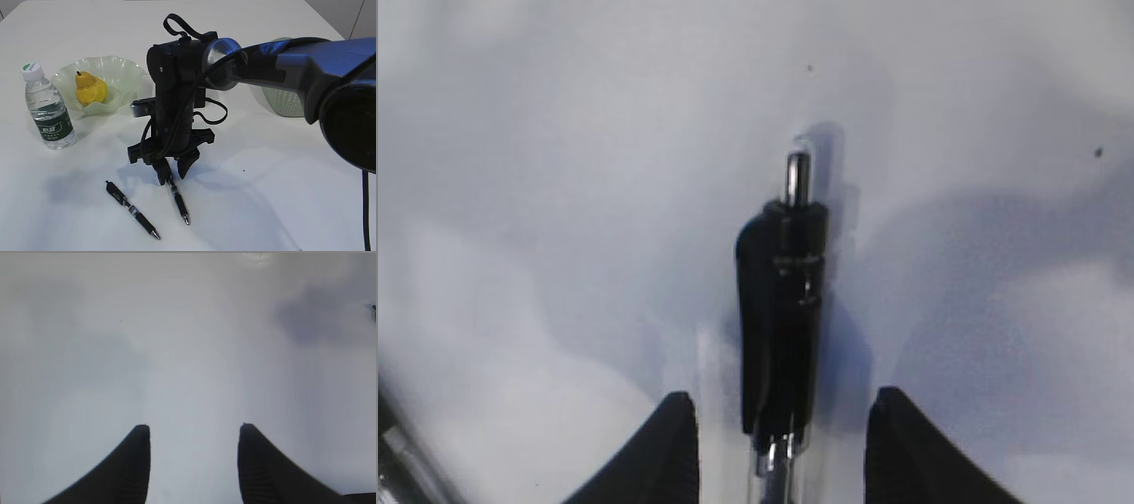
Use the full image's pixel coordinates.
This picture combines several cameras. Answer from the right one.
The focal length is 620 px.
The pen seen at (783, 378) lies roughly 10 mm from the fingertips.
